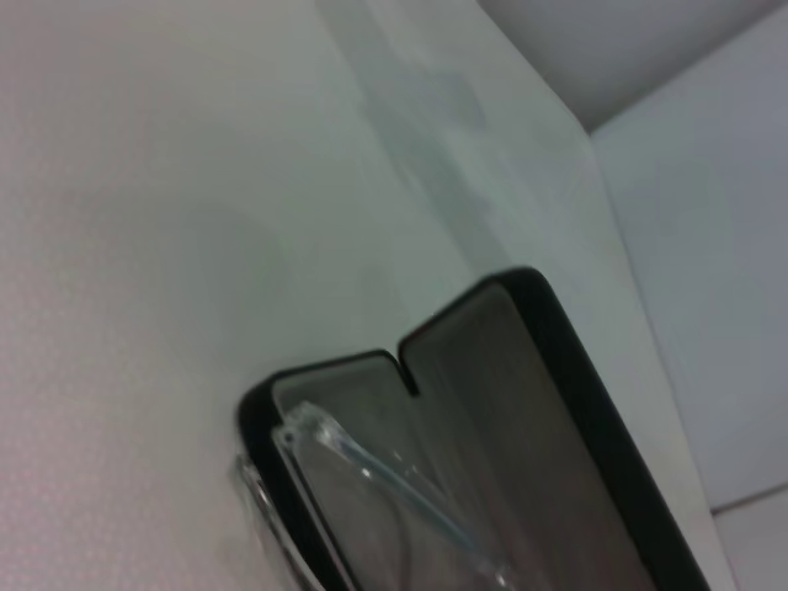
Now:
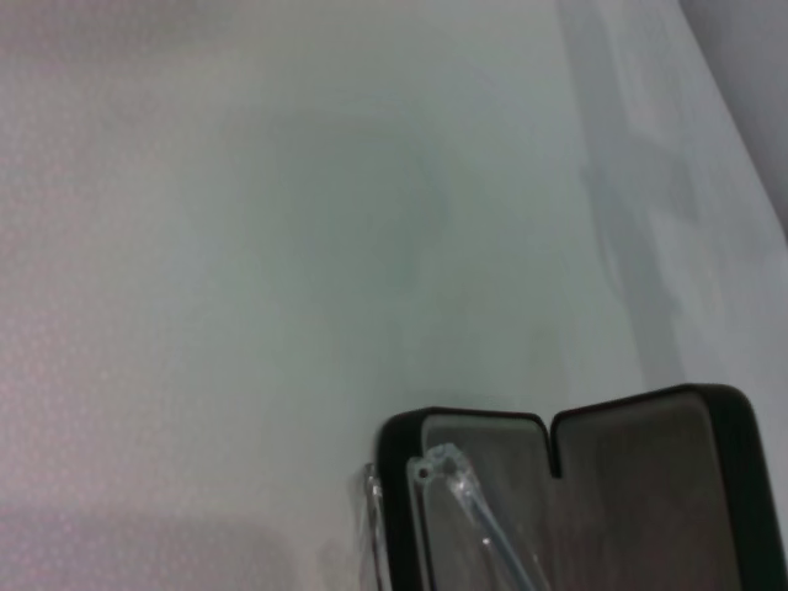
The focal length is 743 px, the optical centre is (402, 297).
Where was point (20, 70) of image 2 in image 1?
out of view
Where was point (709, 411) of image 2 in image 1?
[510, 294]
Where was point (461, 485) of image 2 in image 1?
[326, 434]
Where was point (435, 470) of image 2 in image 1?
[298, 430]
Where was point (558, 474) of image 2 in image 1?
[416, 393]
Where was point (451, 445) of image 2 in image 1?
[305, 402]
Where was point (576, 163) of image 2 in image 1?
[355, 114]
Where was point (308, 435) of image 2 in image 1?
[167, 449]
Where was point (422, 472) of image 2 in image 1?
[288, 436]
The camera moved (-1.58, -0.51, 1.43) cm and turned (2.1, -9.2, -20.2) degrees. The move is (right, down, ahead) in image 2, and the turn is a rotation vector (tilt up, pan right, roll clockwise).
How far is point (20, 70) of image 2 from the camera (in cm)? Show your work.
In image 1: out of view, so can't triangulate
Depth by eye: about 13.1 cm
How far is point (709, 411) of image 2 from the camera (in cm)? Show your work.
In image 1: (510, 294)
Lens distortion: small
With the camera's turn undone = (510, 294) rotated by (-2.1, 9.2, 20.2) degrees = (623, 381)
Disparity in x = 623 - 709 = -86 px
Pixels from centre = 623 - 402 = 221 px
Depth = (focal length * move right - pixels from centre * move ahead) / disparity = (743 * (-1.58) - 221 * 1.43) / (-86) = (-1173.94 - 316.03) / (-86) = -1489.97 / (-86) = 17.3 cm
